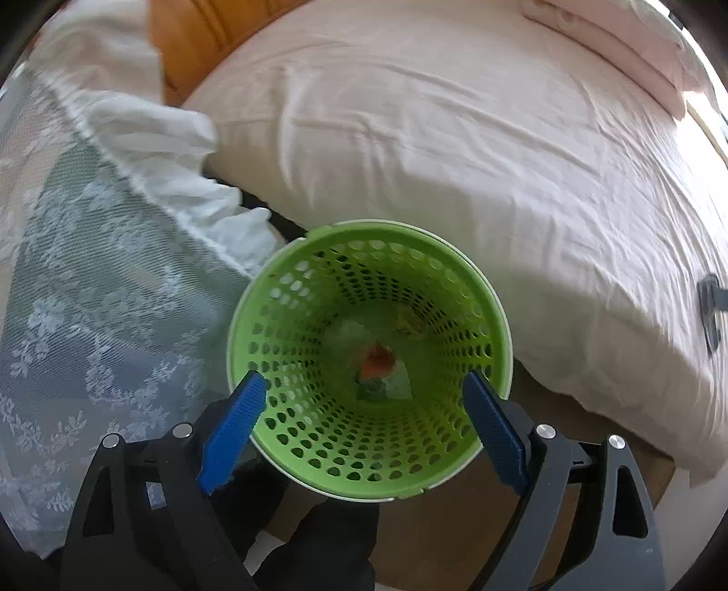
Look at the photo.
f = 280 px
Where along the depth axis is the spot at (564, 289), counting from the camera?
Somewhere near 25.1 cm.

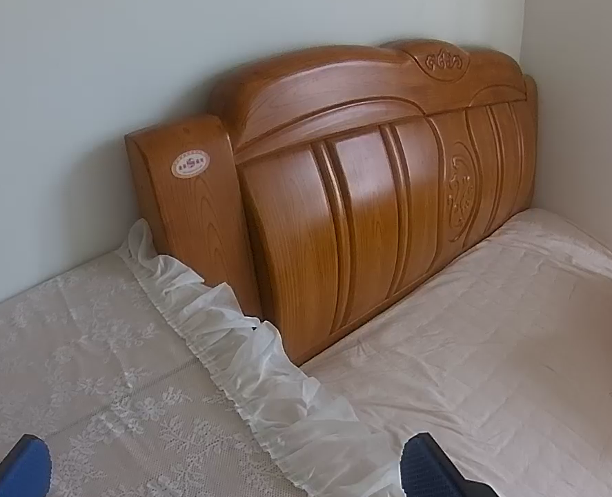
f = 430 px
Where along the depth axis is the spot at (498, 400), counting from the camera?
Somewhere near 80.5 cm.

